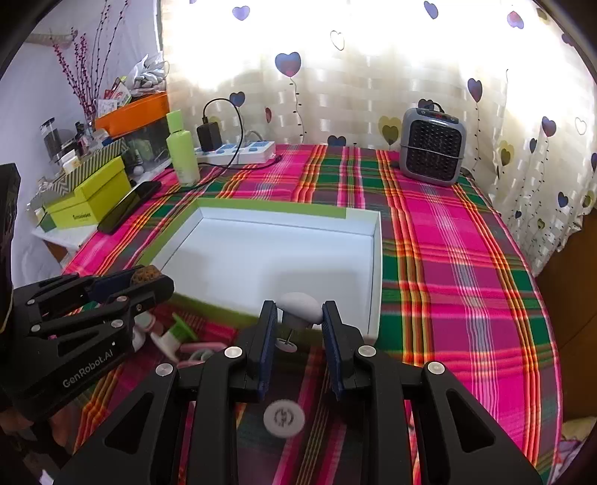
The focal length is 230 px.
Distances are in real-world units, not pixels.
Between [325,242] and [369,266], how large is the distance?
0.188 feet

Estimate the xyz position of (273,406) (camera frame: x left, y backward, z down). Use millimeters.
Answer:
(15, -124, 102)

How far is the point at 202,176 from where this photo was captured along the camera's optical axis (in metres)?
0.436

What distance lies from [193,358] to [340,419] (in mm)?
122

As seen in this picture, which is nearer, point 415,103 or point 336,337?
point 336,337

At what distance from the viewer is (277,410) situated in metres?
0.123

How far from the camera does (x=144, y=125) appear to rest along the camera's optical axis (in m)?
0.438

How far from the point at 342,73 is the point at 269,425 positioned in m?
0.597

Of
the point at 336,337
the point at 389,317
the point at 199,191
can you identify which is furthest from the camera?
the point at 199,191

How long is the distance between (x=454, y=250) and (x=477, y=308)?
8.5 cm

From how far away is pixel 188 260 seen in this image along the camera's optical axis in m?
0.252

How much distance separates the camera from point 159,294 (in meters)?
0.135

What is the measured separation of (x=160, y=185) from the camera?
40.4 centimetres

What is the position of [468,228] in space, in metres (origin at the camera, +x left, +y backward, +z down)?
(-0.247, -0.263, -0.032)

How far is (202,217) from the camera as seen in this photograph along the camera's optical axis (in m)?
0.309

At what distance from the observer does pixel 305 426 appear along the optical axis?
12.7cm

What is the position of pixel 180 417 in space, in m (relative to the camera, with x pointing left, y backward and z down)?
(0.039, -0.054, 0.056)

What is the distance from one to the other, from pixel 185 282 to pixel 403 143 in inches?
15.38

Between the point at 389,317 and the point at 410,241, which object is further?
the point at 410,241

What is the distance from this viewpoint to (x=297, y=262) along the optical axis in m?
0.240

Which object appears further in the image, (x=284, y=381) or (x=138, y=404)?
(x=284, y=381)

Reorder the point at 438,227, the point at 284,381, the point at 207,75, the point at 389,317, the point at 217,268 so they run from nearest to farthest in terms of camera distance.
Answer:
the point at 284,381
the point at 389,317
the point at 217,268
the point at 438,227
the point at 207,75

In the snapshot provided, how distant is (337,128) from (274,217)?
0.354m
